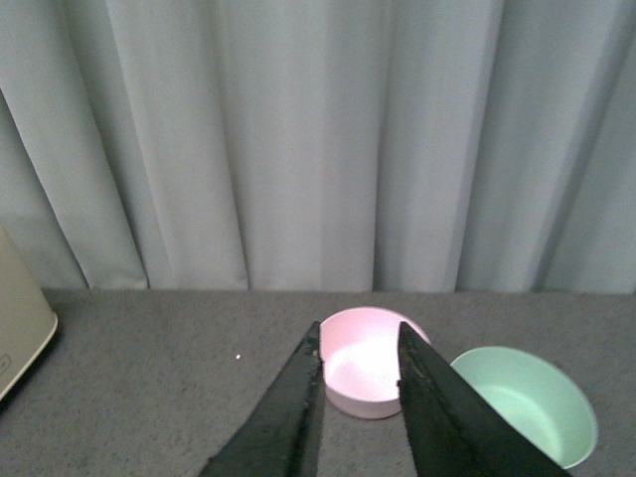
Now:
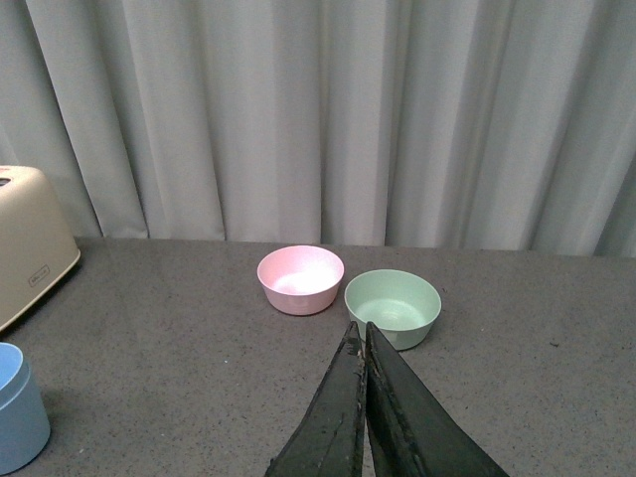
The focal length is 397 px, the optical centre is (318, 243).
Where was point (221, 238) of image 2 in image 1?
[243, 287]
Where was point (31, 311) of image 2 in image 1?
out of view
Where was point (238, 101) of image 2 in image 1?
[270, 111]
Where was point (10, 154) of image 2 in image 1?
out of view
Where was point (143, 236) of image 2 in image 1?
[142, 285]
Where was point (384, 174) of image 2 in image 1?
[465, 203]
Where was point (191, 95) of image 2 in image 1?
[203, 104]
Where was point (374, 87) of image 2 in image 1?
[466, 88]
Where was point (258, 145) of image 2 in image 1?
[297, 170]
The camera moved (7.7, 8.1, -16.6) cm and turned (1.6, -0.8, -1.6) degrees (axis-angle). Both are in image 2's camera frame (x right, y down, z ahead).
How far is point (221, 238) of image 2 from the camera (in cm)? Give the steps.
Match in image 1: (243, 287)
Lens distortion: small
Without the rotation = (243, 287) rotated by (-1.6, 0.8, 1.6) degrees = (247, 296)
Parallax in y = 296 - 238 = 58 px
Pixels from centre = 296 - 243 = 53 px
Depth = (focal length × move down - pixels from centre × move ahead) / parallax = (397 × 8.1 - 53 × (-16.6)) / 58 = (3215.7 - (-879.8)) / 58 = 4095.5 / 58 = 70.6 cm
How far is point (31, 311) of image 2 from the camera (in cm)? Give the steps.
Match in image 1: out of view, so can't triangulate
Estimated depth ≈ 54.7 cm
